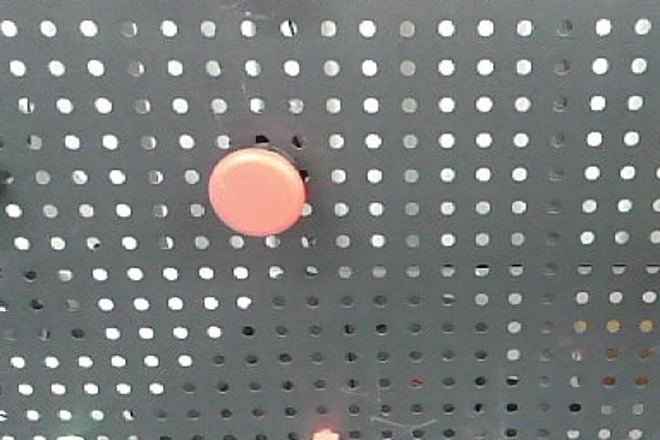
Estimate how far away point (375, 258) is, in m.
0.386
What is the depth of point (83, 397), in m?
0.419
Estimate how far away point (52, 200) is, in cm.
37.2
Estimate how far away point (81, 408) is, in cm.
42.1
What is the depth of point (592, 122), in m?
0.358
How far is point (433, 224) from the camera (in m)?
0.380
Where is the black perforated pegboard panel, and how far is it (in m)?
(518, 100), 0.353 m
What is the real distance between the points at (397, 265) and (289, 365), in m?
0.076
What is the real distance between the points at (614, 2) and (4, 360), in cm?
32.6
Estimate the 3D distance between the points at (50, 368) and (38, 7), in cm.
17.3
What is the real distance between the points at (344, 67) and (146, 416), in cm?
20.6
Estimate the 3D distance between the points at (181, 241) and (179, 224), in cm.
0.9
